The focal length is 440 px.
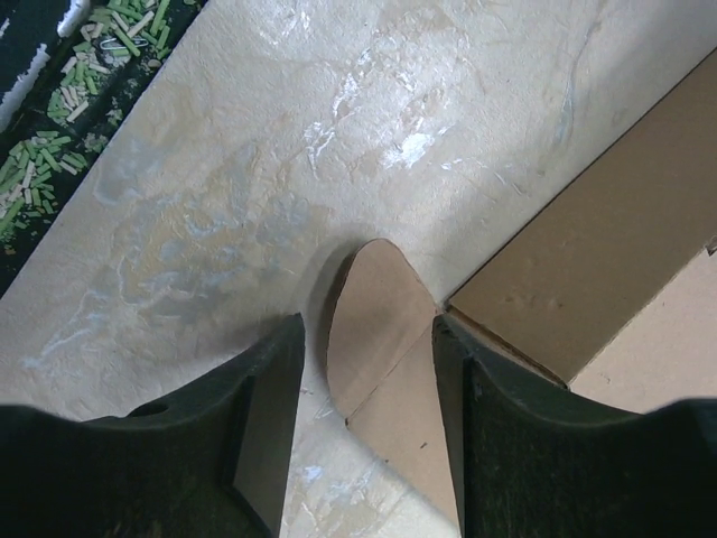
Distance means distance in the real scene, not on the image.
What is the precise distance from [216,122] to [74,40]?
0.123 ft

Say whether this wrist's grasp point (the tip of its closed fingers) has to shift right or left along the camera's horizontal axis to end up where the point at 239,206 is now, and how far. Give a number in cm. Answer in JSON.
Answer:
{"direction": "left", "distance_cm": 3.7}

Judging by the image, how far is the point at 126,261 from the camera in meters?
0.124

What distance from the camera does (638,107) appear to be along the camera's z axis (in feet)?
0.615

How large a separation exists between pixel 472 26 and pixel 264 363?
0.125 m

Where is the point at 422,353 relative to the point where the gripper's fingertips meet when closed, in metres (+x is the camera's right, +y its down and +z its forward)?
(0.024, 0.016, 0.027)

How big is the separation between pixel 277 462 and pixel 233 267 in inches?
2.39

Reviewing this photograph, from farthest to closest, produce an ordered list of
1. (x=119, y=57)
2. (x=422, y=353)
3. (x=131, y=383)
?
(x=422, y=353) > (x=131, y=383) > (x=119, y=57)

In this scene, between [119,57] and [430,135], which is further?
[430,135]

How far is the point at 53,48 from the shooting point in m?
0.100

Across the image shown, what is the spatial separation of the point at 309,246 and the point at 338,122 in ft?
0.132

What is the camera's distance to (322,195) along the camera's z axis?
0.142 meters

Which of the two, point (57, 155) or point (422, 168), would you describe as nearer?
point (57, 155)

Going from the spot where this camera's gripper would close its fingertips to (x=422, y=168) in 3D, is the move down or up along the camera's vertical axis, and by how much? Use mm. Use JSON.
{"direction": "up", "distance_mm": 53}

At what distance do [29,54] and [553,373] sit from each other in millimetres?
157

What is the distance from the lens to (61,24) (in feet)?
0.324

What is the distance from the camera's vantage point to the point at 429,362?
0.593ft

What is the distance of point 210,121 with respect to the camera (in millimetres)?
121

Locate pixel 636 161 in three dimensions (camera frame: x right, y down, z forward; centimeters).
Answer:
(10.7, -4.5, 17.1)

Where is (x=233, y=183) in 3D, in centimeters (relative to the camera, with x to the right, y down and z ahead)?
(-3.9, -2.7, 12.9)

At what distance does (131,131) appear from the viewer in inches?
4.50

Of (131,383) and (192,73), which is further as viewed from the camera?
(131,383)

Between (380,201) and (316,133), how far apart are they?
0.104 ft

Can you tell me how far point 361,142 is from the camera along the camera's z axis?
0.465ft

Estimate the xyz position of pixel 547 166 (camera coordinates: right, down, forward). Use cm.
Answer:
(7.3, -4.4, 17.7)

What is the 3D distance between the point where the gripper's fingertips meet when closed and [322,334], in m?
0.019

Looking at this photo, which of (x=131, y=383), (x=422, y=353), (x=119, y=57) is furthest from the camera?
(x=422, y=353)
